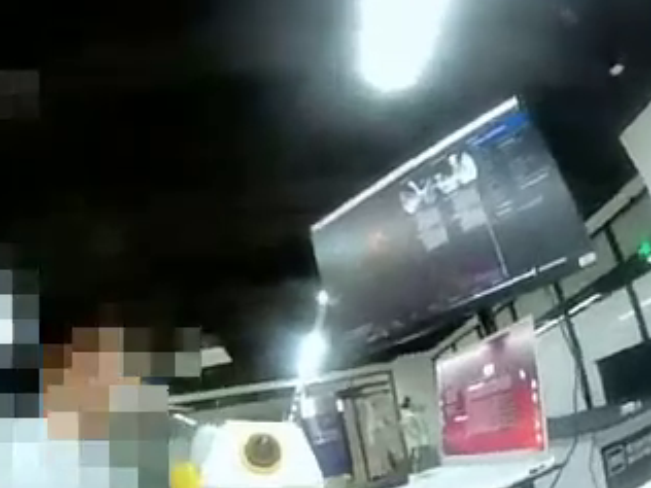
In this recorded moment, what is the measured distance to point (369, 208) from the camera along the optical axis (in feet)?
3.23

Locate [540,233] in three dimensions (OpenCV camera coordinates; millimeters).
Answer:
(371, -30, 693)

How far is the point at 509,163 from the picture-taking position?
75.3 cm

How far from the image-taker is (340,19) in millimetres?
1888

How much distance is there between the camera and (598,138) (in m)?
2.71

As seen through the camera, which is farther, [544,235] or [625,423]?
[625,423]

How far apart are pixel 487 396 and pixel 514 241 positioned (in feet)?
0.98

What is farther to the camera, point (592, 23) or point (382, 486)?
point (592, 23)

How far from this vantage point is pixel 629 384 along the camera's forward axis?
110.23 inches

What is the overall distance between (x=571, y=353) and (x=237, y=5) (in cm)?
427.9

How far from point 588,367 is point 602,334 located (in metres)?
0.39

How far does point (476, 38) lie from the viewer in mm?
2014

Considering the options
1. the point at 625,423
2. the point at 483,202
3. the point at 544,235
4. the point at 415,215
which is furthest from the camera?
the point at 625,423

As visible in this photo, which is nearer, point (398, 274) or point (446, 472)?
point (446, 472)

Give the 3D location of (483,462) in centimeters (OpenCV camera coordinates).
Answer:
(30.9, 40.7, 72.2)

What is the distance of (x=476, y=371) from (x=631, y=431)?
5.905 feet

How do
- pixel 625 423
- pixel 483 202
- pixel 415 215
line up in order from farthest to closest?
pixel 625 423 → pixel 415 215 → pixel 483 202

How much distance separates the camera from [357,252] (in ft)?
3.25

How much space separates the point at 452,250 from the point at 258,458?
65.5 cm

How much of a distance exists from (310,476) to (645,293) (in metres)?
3.98

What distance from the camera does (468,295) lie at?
0.78 m

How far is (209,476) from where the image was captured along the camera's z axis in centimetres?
22.5

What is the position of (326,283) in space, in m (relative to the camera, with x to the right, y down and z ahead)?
(0.002, 0.094, 1.047)
